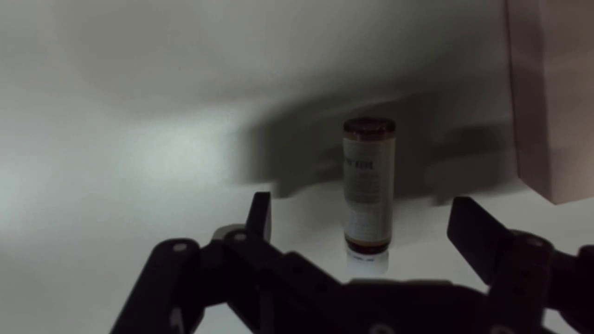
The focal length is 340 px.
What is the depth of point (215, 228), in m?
0.186
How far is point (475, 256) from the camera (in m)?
0.139
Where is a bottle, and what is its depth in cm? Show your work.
Position in the image: (369, 190)
Edges: (368, 258), (369, 117)
Size in the image = sqrt((369 - 368)^2 + (258 - 117)^2) = 141 px
Physical size: about 6.9 cm
Distance = focal length * physical size / size in the image = 340 * 6.9 / 141 = 16.6 cm
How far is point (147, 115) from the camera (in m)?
0.164
